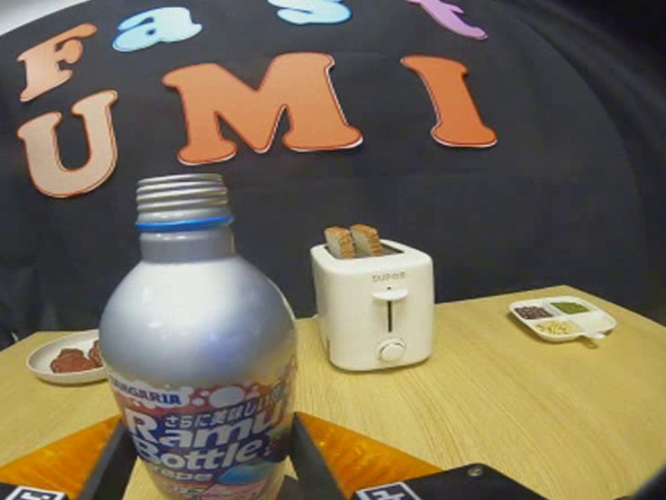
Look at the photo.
Input: Which would the camera see as farther away: the spot at pixel 157,153 or the spot at pixel 446,421?
Output: the spot at pixel 157,153
Input: Give the depth of the spot at pixel 84,303 relative to the camera. Answer in millimeters.
Output: ~875 mm
Input: Can you tell how far the spot at pixel 63,247 is from the camera? Answer in millimeters.
Output: ~845 mm
Input: Depth ordering question: the spot at pixel 339,267 in front of the spot at pixel 131,233 relative to the camera?
Output: yes
Input: Estimate how far the spot at pixel 84,303 lies from the spot at pixel 157,153 in the physical scene. Answer in millimeters.
Output: ~549 mm
Input: Are the camera and the spot at pixel 61,491 separated by more than 40 mm?
Output: yes
